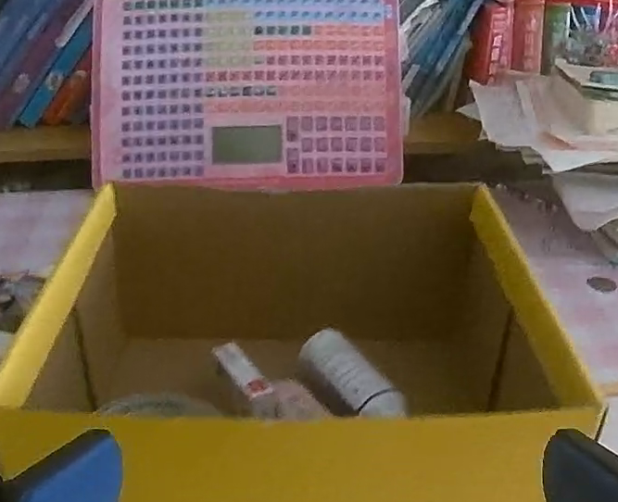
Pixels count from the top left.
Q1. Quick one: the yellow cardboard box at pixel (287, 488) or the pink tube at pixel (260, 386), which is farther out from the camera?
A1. the pink tube

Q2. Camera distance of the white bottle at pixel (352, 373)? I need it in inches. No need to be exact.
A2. approx. 16 in

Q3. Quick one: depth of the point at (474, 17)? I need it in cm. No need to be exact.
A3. approx. 76 cm

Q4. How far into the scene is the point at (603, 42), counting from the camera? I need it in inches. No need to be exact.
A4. approx. 29 in

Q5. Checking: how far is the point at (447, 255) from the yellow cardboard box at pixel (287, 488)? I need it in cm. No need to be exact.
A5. approx. 24 cm

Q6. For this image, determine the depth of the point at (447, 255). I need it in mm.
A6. approx. 450 mm

